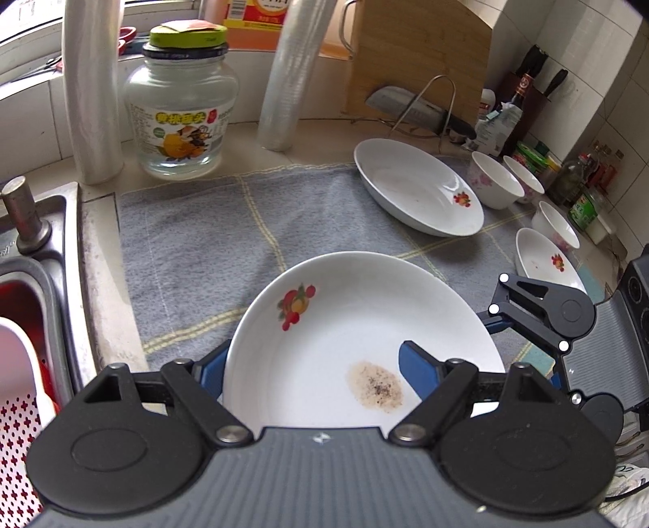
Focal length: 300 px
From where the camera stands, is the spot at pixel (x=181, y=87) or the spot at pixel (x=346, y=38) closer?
spot at pixel (x=181, y=87)
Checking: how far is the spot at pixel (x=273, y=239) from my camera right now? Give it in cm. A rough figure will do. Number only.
25
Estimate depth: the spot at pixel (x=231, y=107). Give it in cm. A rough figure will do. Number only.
25
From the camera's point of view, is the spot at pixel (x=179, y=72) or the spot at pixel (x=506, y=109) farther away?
spot at pixel (x=506, y=109)
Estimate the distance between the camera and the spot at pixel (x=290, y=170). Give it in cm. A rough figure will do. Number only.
32
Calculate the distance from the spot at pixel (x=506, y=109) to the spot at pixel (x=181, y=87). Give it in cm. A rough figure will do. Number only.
65
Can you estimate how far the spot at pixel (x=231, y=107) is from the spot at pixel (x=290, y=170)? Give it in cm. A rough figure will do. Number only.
10
